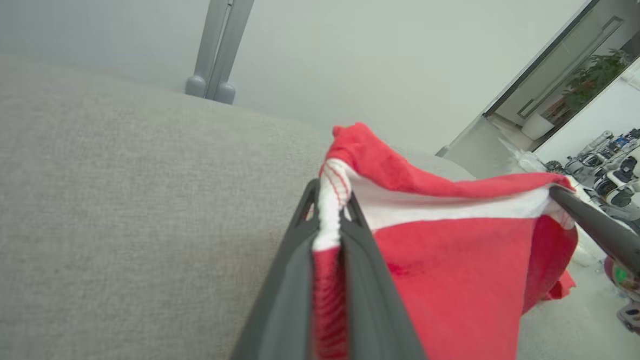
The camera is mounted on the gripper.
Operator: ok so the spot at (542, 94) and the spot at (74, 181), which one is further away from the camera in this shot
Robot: The spot at (542, 94)
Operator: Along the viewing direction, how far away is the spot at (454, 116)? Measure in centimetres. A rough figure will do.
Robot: 102 cm
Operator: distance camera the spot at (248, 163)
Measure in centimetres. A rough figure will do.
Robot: 27 cm
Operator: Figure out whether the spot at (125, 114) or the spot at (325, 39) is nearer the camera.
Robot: The spot at (125, 114)
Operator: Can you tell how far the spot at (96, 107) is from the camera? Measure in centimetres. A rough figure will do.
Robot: 23 cm
